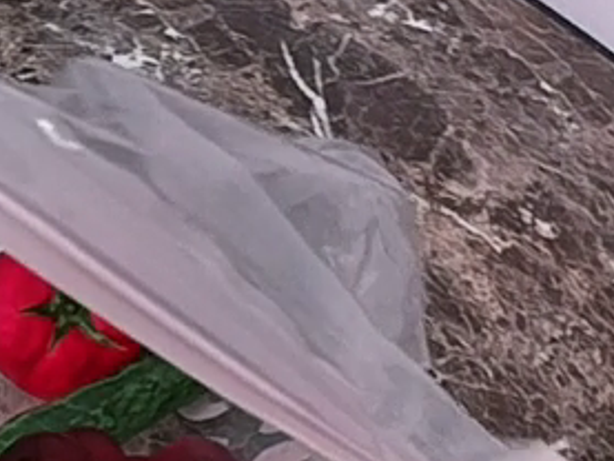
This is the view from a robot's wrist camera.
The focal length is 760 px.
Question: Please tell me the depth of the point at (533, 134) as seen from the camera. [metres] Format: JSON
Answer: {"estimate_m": 0.475}

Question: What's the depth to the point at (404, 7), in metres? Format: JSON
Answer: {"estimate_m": 0.500}

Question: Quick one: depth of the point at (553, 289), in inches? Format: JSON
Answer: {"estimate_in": 16.7}

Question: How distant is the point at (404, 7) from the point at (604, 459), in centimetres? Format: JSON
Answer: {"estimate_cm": 30.9}

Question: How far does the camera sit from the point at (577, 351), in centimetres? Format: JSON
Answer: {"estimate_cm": 41.1}

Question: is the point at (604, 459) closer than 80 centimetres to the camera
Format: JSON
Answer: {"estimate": true}

